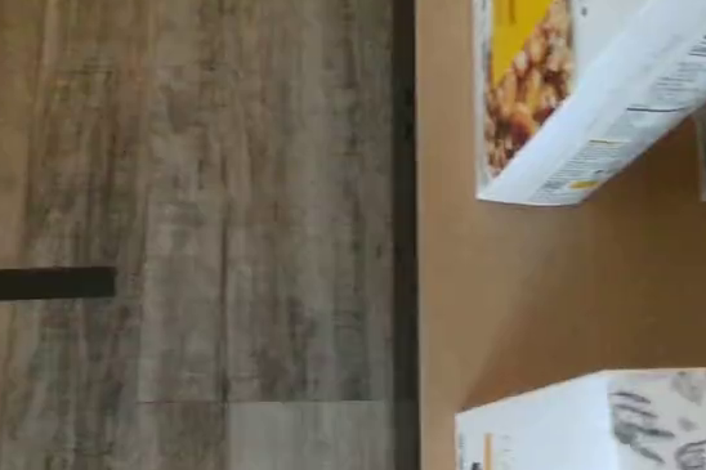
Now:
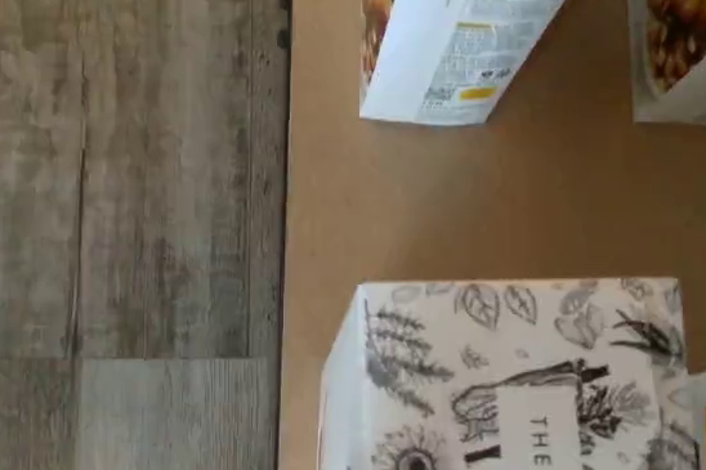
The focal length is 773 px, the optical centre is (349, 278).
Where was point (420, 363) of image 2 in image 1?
[651, 428]
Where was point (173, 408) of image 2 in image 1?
[308, 444]
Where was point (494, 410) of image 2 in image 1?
[704, 460]
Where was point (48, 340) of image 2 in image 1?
[201, 386]
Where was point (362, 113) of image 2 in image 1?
[480, 196]
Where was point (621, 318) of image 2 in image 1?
out of view
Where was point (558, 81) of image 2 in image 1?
[640, 168]
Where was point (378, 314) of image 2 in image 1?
[617, 393]
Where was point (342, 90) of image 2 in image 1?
[461, 177]
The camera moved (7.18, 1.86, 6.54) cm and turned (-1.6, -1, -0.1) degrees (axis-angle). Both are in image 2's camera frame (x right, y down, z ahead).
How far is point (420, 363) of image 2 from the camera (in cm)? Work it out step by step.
Same point in image 1: (651, 428)
Lens distortion: small
With the camera's turn undone = (651, 428) rotated by (1.6, 1, 0.1) degrees = (665, 407)
Parallax in x = 665 - 420 = 245 px
Pixels from centre = 665 - 349 = 316 px
Depth = (focal length * move right - pixels from centre * move ahead) / parallax = (773 * 7.18 - 316 * 6.54) / 245 = (5550.14 - 2066.64) / 245 = 3483.5 / 245 = 14.2 cm
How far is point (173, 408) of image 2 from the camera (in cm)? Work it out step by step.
Same point in image 1: (308, 444)
Lens distortion: small
With the camera's turn undone = (308, 444) rotated by (1.6, 1, 0.1) degrees = (321, 421)
Parallax in x = 321 - 173 = 148 px
Pixels from centre = 321 - 349 = -28 px
Depth = (focal length * move right - pixels from centre * move ahead) / parallax = (773 * 7.18 - (-28) * 6.54) / 148 = (5550.14 - (-183.12)) / 148 = 5733.26 / 148 = 38.7 cm
